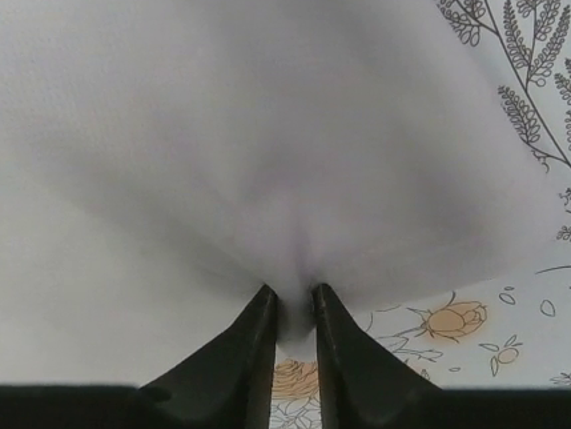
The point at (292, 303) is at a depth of 15.0 centimetres.
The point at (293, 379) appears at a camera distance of 17.6 centimetres.
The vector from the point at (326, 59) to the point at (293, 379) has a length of 10.9 centimetres.
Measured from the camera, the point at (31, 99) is 11.3 centimetres away.
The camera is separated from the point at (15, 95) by 11.3 centimetres.
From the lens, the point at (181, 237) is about 13.7 centimetres away.
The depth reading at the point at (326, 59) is 11.4 centimetres.
